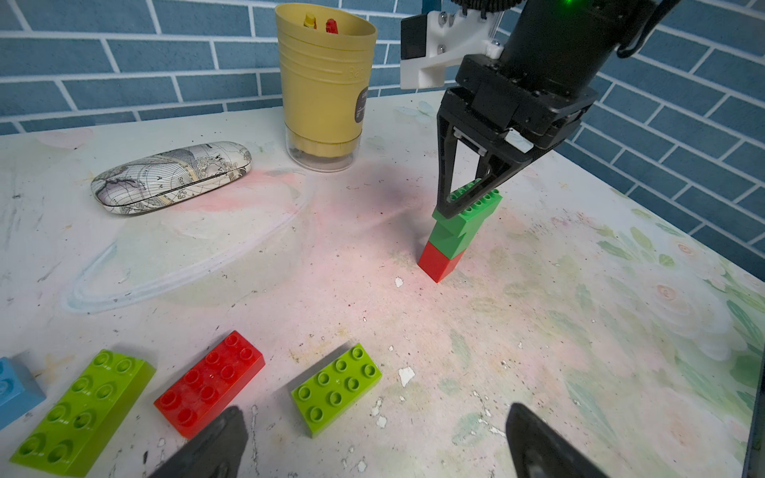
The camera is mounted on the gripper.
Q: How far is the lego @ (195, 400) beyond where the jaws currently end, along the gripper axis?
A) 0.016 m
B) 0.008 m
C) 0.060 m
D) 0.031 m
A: C
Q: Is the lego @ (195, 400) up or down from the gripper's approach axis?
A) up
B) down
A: B
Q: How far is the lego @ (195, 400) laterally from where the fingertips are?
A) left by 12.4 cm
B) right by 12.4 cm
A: A
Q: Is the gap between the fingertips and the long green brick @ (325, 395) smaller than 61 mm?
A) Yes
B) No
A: B
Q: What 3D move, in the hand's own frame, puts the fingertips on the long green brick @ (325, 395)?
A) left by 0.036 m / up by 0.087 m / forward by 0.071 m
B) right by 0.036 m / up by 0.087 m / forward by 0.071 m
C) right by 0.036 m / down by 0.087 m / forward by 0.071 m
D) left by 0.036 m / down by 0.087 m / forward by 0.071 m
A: D
